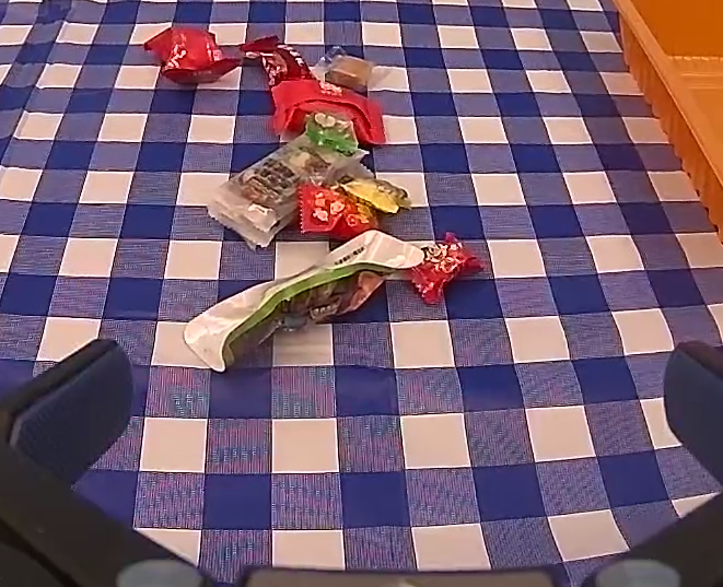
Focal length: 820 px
Camera distance of the point at x=208, y=84 in inches?
Approximately 20.0 inches.
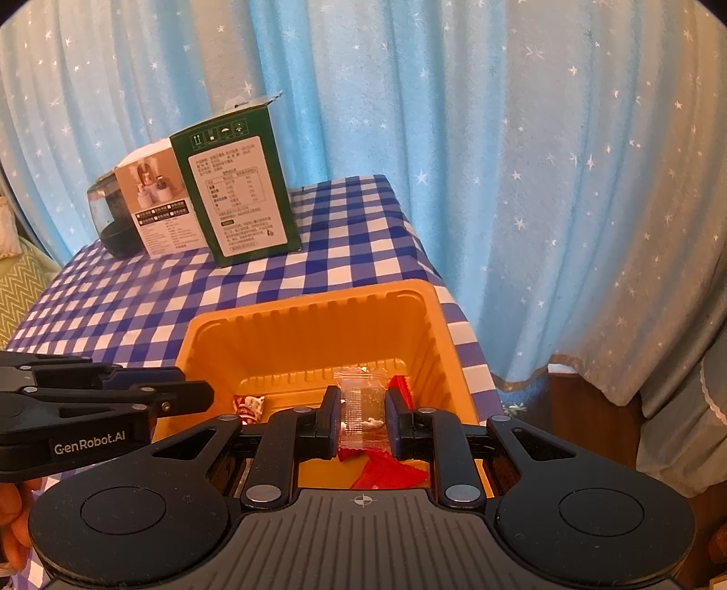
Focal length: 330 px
Camera distance of the point at x=459, y=337 in inches?
Approximately 12.0 inches.
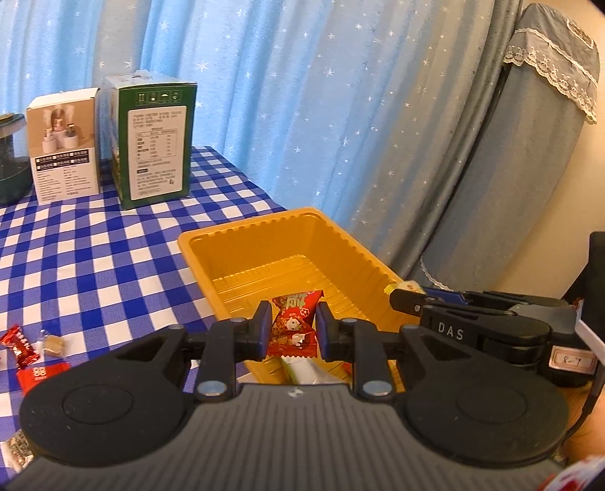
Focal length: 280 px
Camera distance of the point at x=289, y=16 in inches?
Approximately 22.9 inches.
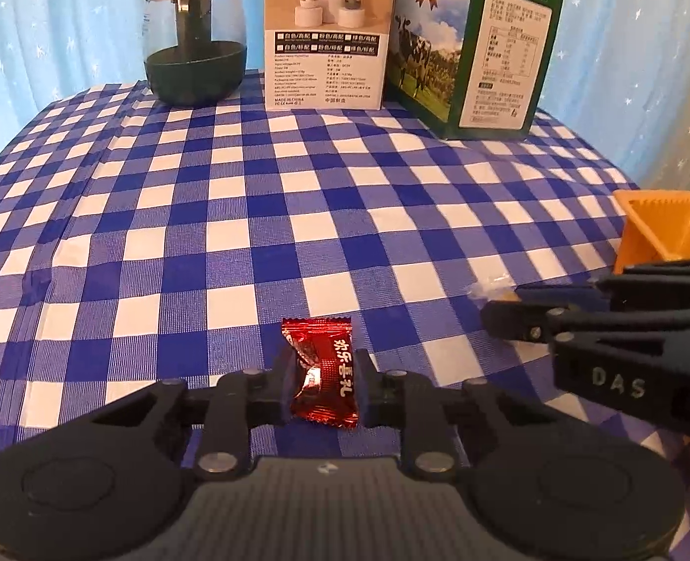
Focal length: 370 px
Camera distance of the point at x=495, y=210 in inches?
Approximately 10.9 inches.
